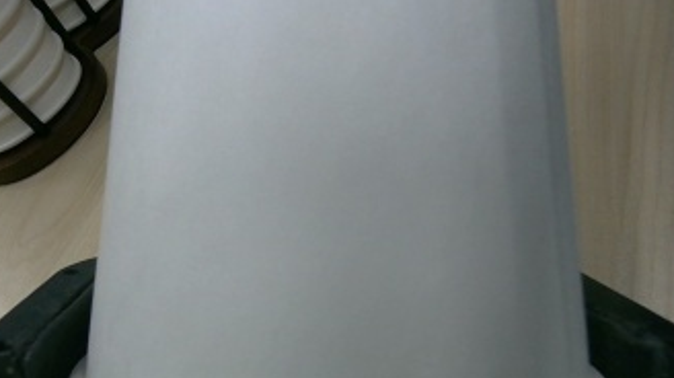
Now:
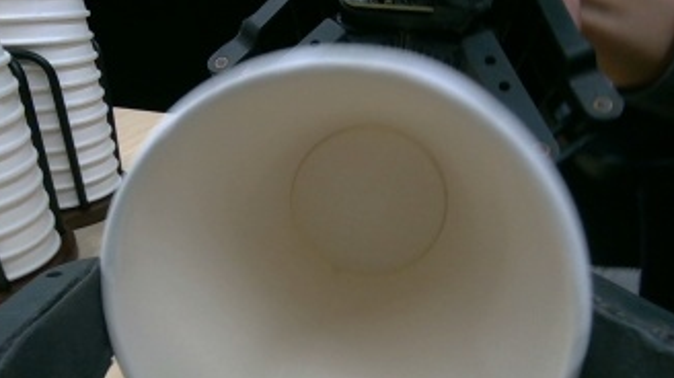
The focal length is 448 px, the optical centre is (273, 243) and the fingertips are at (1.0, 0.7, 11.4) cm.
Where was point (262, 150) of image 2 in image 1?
out of view
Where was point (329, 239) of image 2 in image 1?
out of view
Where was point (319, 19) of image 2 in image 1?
out of view
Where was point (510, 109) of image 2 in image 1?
out of view
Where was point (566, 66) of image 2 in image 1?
out of view
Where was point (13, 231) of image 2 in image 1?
[18, 65]
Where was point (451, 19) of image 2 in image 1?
out of view
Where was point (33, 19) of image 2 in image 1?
out of view
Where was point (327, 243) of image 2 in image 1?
out of view
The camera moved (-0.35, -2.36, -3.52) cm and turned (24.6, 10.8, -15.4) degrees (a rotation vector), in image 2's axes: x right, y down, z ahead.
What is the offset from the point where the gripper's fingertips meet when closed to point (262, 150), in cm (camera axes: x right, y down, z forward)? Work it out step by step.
In image 1: out of view, so can't triangulate
Estimated depth ~ 9.6 cm
Right of the camera = (x - centre x) * depth / focal length = (262 - 273) * 9.6 / 448 = -0.2 cm
Down from the camera = (y - centre y) * depth / focal length = (150 - 243) * 9.6 / 448 = -2.0 cm
From the fingertips = (right, down, depth) - fingertips = (-0.2, -2.0, 9.6) - (1.0, 0.7, 11.4) = (-1.2, -2.7, -1.8) cm
Would closing now pinch that exact spot? no
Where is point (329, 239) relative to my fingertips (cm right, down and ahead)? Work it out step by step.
In image 1: out of view, so can't triangulate
Estimated depth ~ 13.4 cm
Right of the camera = (x - centre x) * depth / focal length = (329 - 273) * 13.4 / 448 = 1.7 cm
Down from the camera = (y - centre y) * depth / focal length = (239 - 243) * 13.4 / 448 = -0.1 cm
From the fingertips = (right, down, depth) - fingertips = (1.7, -0.1, 13.4) - (1.0, 0.7, 11.4) = (0.7, -0.8, 2.0) cm
Would closing now pinch that exact spot? no
